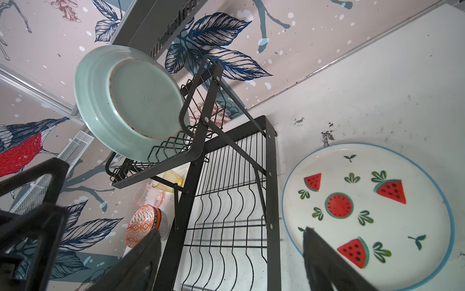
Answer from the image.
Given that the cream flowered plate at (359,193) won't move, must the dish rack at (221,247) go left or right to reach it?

right

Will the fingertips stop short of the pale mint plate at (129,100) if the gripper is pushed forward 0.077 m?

yes

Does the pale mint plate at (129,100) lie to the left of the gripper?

yes

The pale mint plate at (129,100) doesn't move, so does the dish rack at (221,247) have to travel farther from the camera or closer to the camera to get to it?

closer

